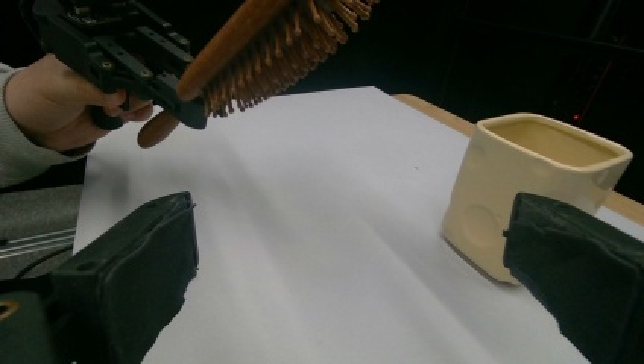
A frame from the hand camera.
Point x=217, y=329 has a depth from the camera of 21.2 centimetres.
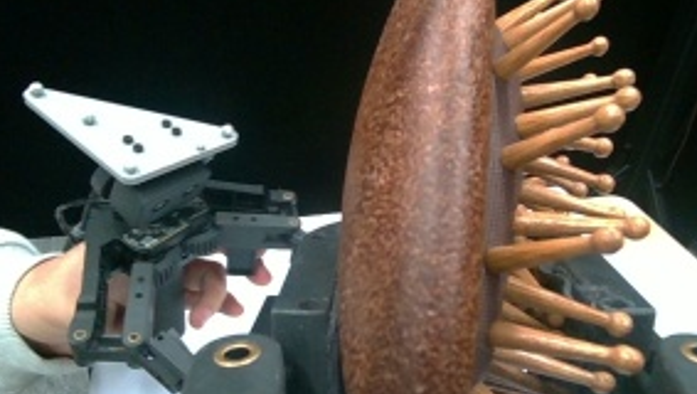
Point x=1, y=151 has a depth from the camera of 105.0 centimetres.
